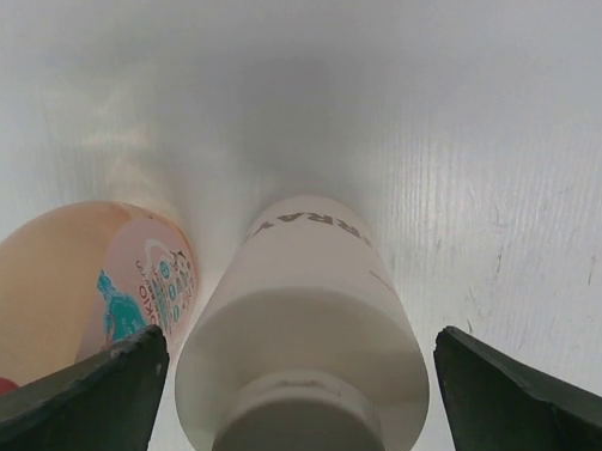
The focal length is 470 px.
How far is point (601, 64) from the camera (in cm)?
20.4
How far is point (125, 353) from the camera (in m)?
0.116
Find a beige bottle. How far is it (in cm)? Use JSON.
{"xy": [302, 348], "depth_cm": 11.1}
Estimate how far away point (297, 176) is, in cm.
22.5
